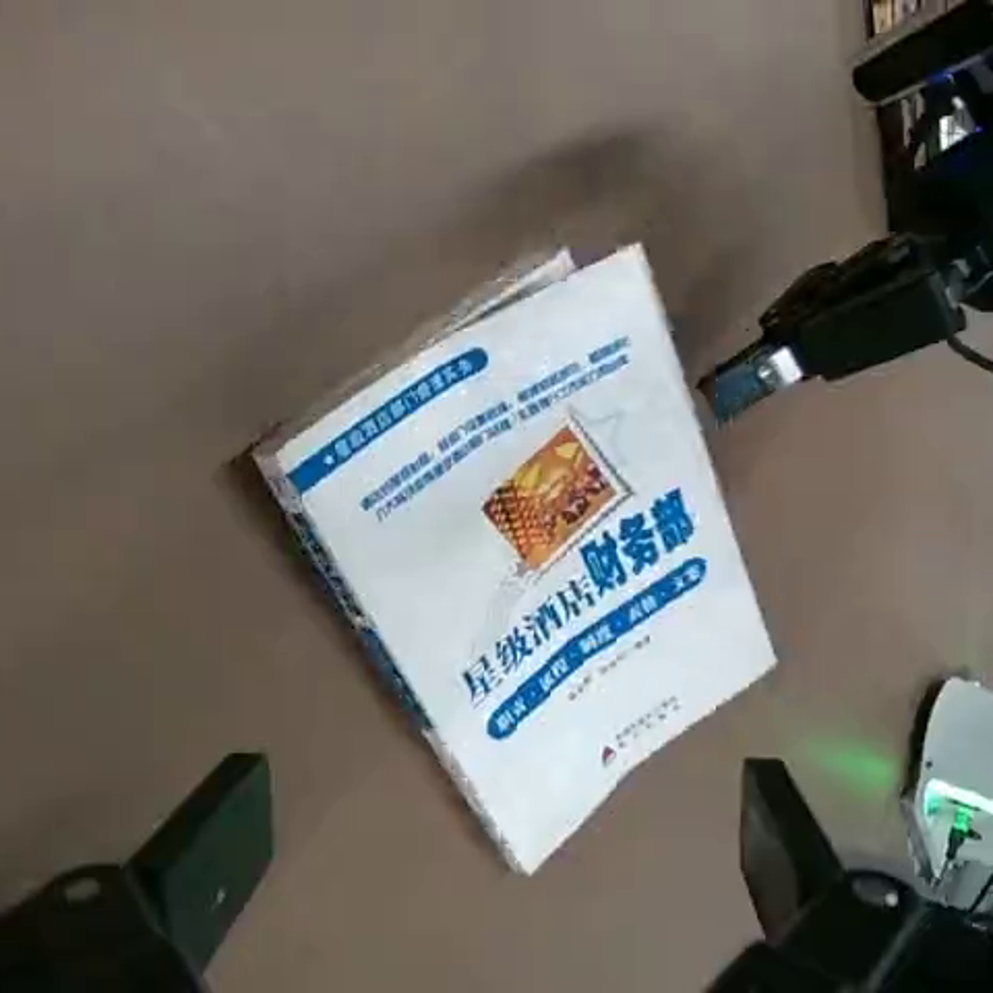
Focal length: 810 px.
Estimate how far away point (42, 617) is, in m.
0.233
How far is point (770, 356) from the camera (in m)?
0.367
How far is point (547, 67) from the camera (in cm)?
36.4
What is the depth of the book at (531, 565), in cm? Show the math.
Actual size ≈ 17.2 cm
Edges: (379, 667), (706, 449)
Apparent size = √((706 − 379)² + (667 − 449)²) = 393 px
Distance = focal length × actual size / apparent size = 810 × 17.2 / 393 = 35.5 cm
